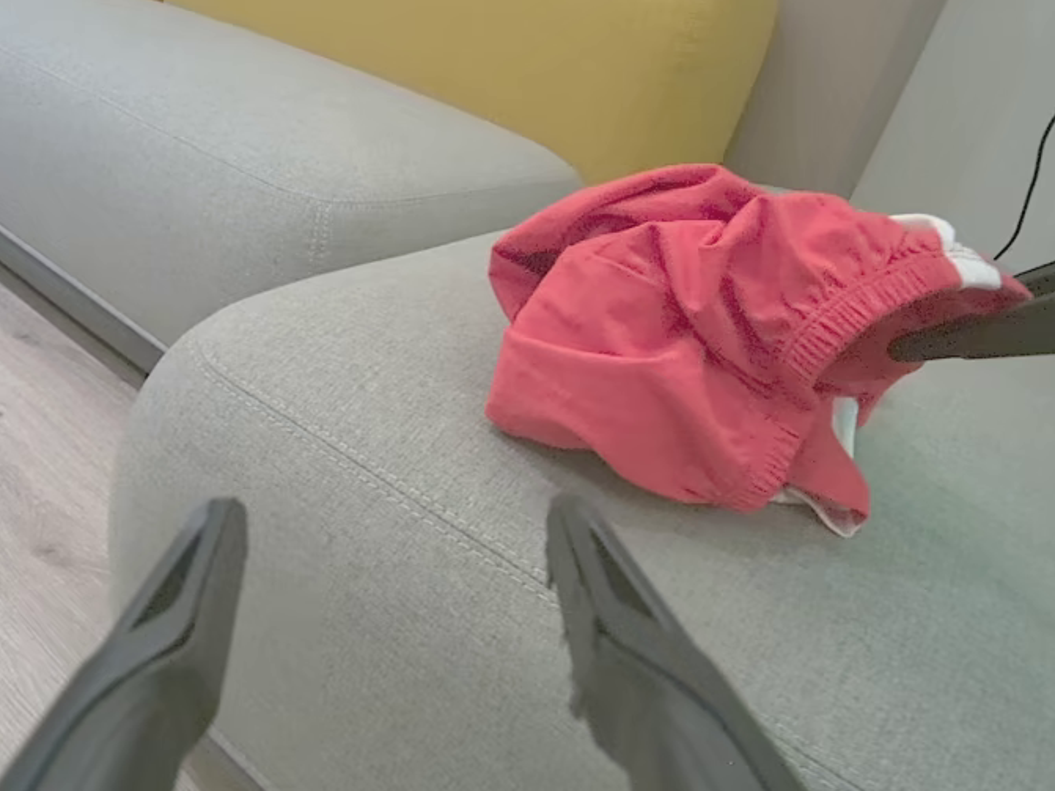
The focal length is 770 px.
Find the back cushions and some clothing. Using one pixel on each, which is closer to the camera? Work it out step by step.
Back cushions: pixel (470, 11), depth ≈ 114.9 cm
Clothing: pixel (689, 324), depth ≈ 30.8 cm
Comparison: 30.8 < 114.9
Closer: clothing
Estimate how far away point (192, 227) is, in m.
0.77
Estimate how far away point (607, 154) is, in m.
1.07
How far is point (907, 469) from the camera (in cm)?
41.2
